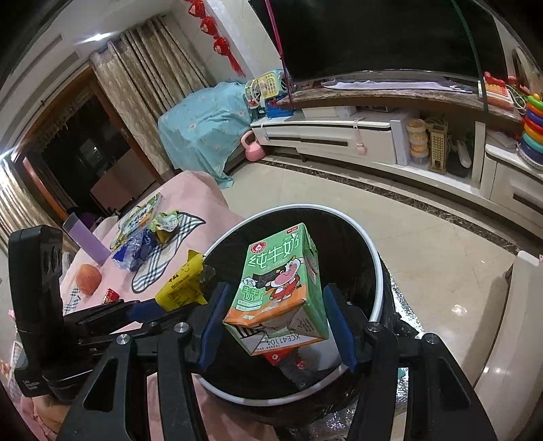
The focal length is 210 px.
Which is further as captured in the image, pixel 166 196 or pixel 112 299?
pixel 166 196

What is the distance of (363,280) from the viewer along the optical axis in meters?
0.171

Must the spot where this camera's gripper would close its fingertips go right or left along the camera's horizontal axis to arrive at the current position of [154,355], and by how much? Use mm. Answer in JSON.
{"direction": "left", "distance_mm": 48}

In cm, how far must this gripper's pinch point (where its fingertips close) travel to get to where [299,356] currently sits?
10.1

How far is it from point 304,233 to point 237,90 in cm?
176.9

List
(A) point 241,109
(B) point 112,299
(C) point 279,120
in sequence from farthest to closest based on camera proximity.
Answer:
1. (A) point 241,109
2. (C) point 279,120
3. (B) point 112,299

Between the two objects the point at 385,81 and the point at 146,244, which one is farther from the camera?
the point at 385,81

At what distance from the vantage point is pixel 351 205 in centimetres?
90.8

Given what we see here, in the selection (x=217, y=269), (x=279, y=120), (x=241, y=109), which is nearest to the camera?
(x=217, y=269)

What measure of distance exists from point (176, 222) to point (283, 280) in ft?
1.038

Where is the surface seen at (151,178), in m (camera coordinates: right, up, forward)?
(-2.267, 1.003, 3.227)

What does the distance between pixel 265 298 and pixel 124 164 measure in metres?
4.011

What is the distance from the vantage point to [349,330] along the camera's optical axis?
0.243 feet

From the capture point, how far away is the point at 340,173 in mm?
1100

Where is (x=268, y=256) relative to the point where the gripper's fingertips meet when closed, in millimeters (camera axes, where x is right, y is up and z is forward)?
(-6, 21, 8)

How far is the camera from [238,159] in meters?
1.701

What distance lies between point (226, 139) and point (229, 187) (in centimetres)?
39.6

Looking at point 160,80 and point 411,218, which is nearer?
point 411,218

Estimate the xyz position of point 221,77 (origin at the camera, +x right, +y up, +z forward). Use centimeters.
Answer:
(-61.7, 174.4, 180.8)

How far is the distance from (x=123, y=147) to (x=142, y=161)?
1.243 meters

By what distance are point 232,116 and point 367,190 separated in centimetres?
119.2

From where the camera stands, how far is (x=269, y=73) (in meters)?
1.109

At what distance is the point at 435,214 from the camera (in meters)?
0.663

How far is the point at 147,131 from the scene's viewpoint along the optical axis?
1.837m

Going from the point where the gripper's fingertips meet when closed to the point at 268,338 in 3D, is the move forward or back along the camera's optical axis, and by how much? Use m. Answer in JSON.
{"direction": "back", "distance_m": 0.026}

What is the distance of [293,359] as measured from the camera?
180 mm

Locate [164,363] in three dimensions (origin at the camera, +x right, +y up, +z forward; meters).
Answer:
(-0.037, -0.044, 0.052)
